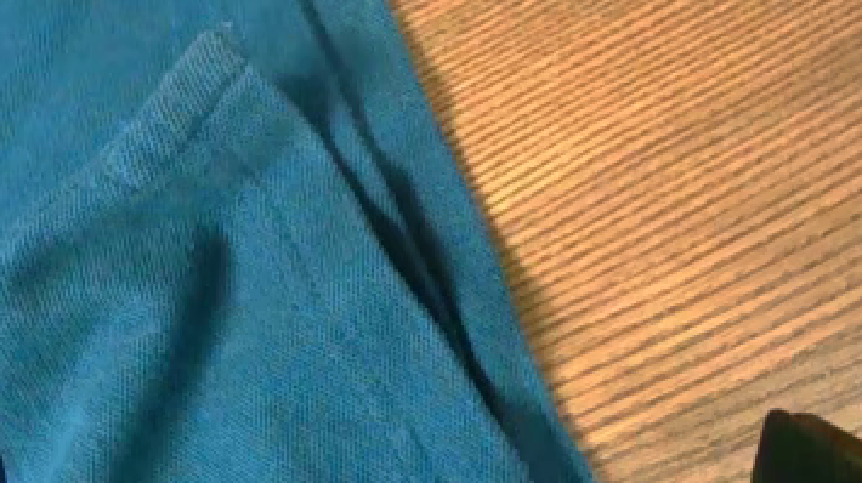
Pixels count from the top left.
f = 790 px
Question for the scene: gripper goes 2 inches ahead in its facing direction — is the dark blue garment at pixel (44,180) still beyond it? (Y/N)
Y

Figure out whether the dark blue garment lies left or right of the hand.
left

